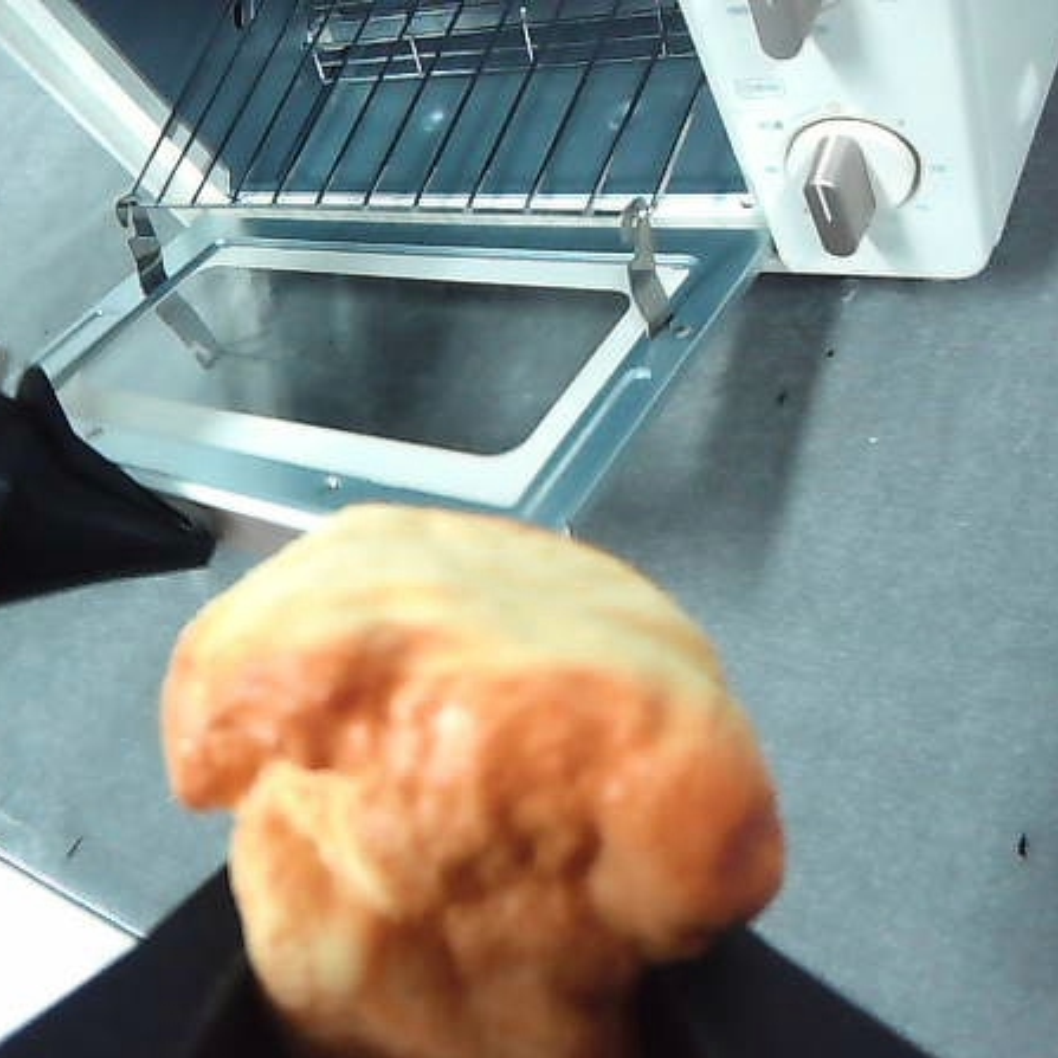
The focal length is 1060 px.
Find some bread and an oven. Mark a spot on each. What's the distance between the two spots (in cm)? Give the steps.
Bread: at (472, 794), depth ~ 7.2 cm
Oven: at (614, 143), depth ~ 43.5 cm
Gap in the image plane ~ 19.9 cm
Depth gap = 43.5 - 7.2 = 36.3 cm
Total distance = sqrt(gap in the image plane**2 + depth gap**2) = sqrt(19.9**2 + 36.3**2) = 41.4 cm
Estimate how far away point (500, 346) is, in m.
0.44
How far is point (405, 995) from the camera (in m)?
0.07
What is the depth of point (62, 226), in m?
0.65
